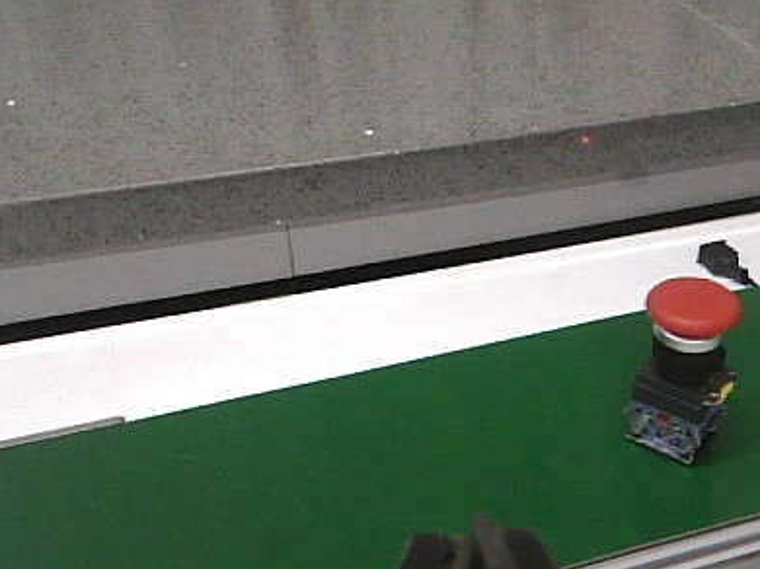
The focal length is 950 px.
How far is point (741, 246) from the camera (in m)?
0.69
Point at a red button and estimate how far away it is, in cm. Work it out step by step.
Position in the image: (690, 306)
Edges: (647, 307), (739, 307)
Size in the image = 739 - 647 = 92 px
Actual size: about 3.6 cm
Depth = focal length * actual size / size in the image = 950 * 3.6 / 92 = 37.2 cm
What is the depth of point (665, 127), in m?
0.65
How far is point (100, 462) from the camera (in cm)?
43.0
